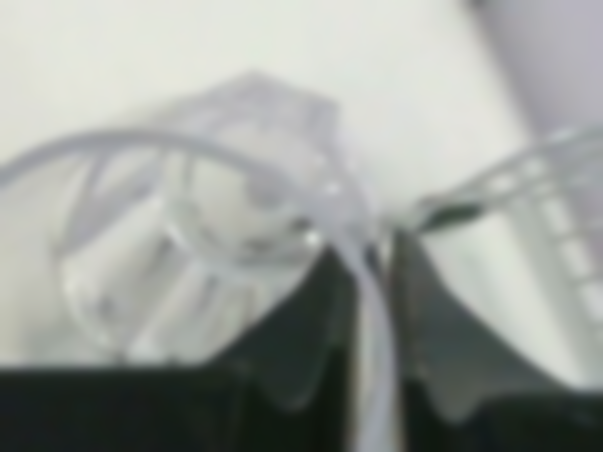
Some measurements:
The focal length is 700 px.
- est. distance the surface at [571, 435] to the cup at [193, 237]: 17.8cm.
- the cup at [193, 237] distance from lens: 20.4cm.
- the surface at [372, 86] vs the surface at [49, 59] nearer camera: The surface at [49, 59].
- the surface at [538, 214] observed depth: 90.4cm.
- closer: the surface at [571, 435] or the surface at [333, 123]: The surface at [571, 435].
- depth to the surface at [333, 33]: 78.3cm.
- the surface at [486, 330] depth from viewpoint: 9.2cm.
